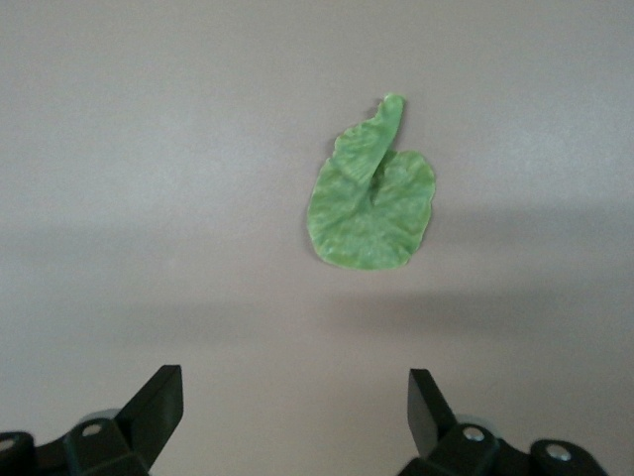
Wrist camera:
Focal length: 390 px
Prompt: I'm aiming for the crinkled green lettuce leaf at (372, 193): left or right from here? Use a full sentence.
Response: The side of the gripper that the crinkled green lettuce leaf at (372, 193) is on is the right.

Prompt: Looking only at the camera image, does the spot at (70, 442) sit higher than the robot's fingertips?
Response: No.

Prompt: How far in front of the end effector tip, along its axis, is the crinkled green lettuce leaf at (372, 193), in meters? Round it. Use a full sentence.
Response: Looking down the gripper's axis, the fingertips are behind the crinkled green lettuce leaf at (372, 193) by 0.17 meters.

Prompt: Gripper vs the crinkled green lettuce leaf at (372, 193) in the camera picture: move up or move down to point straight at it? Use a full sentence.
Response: For pointing at the crinkled green lettuce leaf at (372, 193), the required shift in the wrist image is up.

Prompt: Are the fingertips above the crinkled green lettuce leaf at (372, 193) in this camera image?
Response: No.

